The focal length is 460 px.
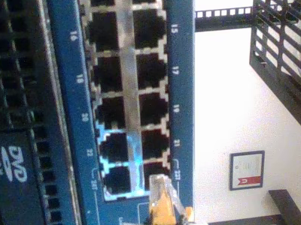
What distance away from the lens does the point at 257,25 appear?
56.3 centimetres

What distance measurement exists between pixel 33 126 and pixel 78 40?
29 mm

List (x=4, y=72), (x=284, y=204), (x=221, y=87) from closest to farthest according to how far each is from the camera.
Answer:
(x=4, y=72)
(x=221, y=87)
(x=284, y=204)

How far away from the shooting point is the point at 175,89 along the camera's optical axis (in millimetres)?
151

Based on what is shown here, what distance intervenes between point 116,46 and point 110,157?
0.04 meters

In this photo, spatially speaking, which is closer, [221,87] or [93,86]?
[93,86]

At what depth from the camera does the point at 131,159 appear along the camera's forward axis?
0.16m

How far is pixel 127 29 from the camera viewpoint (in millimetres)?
140

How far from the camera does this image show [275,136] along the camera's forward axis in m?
4.49

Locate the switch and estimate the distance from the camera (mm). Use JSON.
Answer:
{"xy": [126, 77], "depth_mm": 147}

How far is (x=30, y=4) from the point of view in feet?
0.41

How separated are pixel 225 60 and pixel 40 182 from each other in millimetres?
3938

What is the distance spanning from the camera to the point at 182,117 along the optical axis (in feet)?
0.51

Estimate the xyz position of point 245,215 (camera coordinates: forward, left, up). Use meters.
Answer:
(5.071, -1.068, -1.162)

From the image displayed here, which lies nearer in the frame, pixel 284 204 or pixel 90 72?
pixel 90 72

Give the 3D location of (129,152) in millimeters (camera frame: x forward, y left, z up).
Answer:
(160, 7, -14)

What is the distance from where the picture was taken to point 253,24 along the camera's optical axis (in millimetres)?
577

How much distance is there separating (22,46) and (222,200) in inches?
194.73
